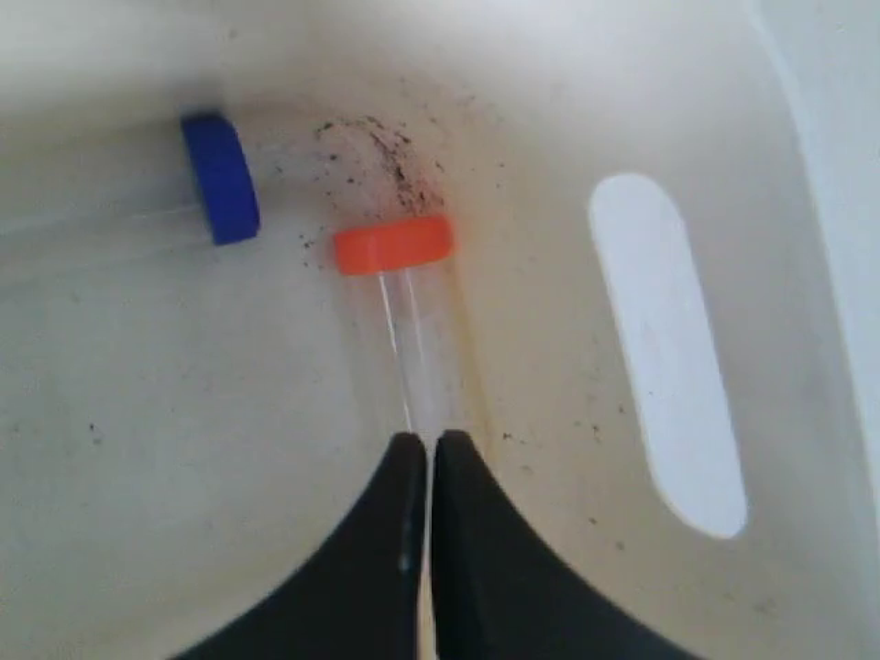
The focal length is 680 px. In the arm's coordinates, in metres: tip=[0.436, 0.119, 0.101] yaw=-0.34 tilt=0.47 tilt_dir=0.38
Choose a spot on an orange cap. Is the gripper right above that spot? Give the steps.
Orange cap: at (410, 241)
Where the gripper would land: (313, 378)
Offset right in the image ≈ 0.025 m
Offset up in the image ≈ 0.045 m
Image right, in the arm's axes = (cos(yaw), sin(yaw)) = (cos(-0.34), sin(-0.34)) = (0.943, -0.333)
Image up, in the arm's axes = (-sin(yaw), cos(yaw)) = (0.333, 0.943)
Move = offset right × image right + offset up × image up = 0.025 × (0.943, -0.333) + 0.045 × (0.333, 0.943) = (0.039, 0.034) m
New position = tip + move = (0.436, 0.119) + (0.039, 0.034) = (0.475, 0.153) m
Distance to move = √(0.039² + 0.034²) = 0.052 m
Lined up (within 0.02 m)? 0.052 ≥ 0.02, so no
